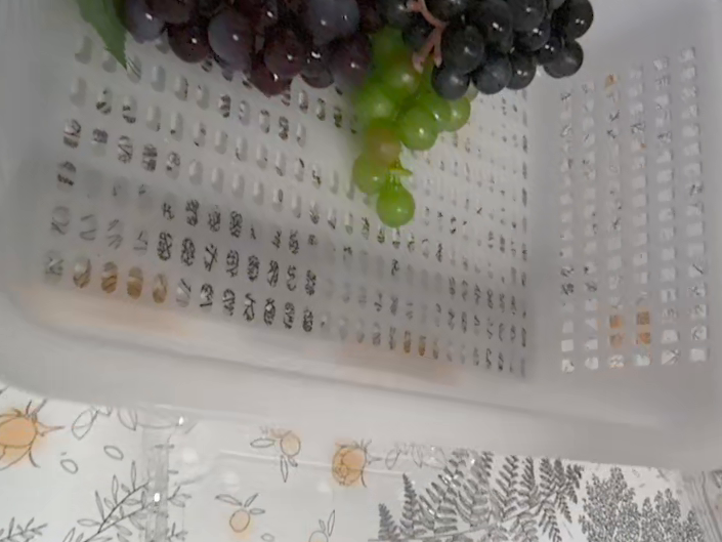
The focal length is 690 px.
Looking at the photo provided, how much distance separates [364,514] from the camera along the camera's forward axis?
0.310 m

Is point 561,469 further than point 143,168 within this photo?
Yes

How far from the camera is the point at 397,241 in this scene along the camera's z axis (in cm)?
35.0

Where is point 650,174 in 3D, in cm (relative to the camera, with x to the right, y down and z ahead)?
(15.8, -4.8, 38.0)

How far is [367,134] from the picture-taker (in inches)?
12.46

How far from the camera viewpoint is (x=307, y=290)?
0.317 meters

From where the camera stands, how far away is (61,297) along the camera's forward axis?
9.79 inches

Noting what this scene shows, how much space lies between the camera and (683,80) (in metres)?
0.381

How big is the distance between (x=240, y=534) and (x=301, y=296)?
99 mm

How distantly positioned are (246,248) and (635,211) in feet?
0.711

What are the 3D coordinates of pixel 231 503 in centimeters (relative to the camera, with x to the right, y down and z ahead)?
(-5.2, 8.9, 27.5)

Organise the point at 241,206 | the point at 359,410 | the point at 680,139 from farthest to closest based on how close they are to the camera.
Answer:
the point at 680,139 → the point at 241,206 → the point at 359,410

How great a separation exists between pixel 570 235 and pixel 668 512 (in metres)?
0.199

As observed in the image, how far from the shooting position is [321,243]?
0.321 m

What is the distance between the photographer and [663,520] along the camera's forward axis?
1.472 ft

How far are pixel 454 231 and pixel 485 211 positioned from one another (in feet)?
0.090

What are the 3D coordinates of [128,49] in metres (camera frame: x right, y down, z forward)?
(-0.090, -0.079, 0.282)

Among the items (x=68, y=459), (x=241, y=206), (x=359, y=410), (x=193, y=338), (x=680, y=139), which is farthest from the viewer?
(x=680, y=139)

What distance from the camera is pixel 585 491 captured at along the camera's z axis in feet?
1.331

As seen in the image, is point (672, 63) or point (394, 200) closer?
point (394, 200)

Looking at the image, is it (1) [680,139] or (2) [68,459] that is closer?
(2) [68,459]

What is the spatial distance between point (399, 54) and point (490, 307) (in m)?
0.136

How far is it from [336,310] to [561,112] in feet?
0.652
